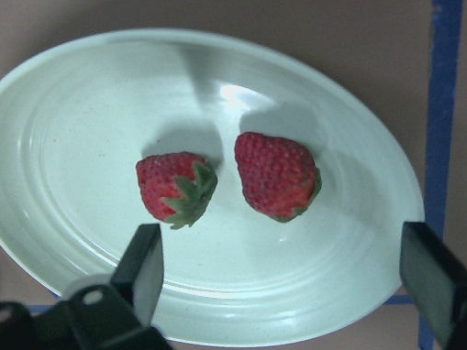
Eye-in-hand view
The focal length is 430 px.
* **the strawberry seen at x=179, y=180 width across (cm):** 3.2
